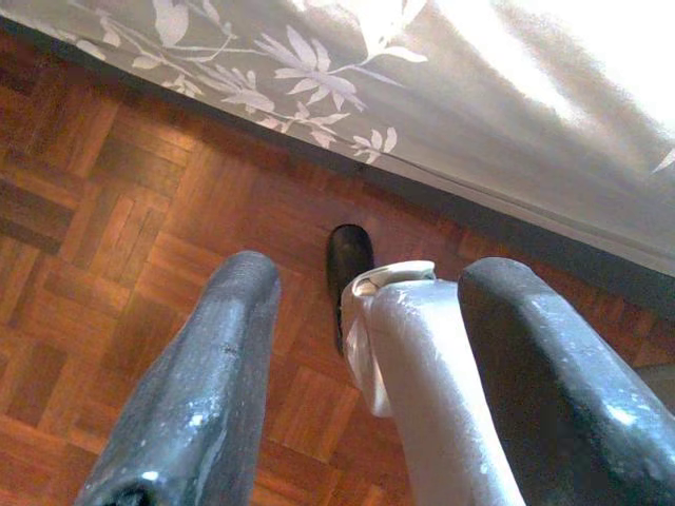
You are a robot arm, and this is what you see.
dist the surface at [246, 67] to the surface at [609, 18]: 26.8 cm
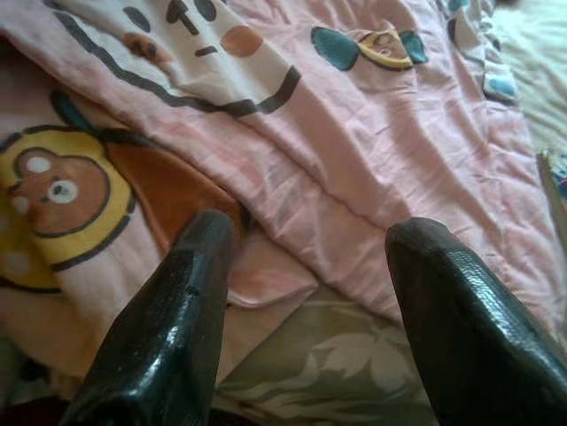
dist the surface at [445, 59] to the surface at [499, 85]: 6.8 cm
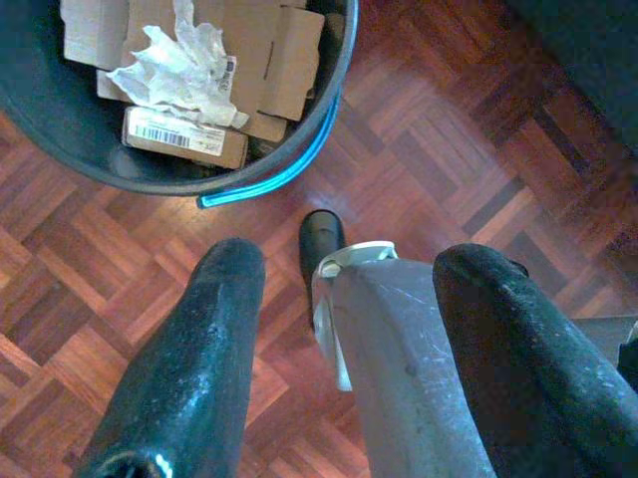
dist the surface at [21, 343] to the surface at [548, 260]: 84.6 cm
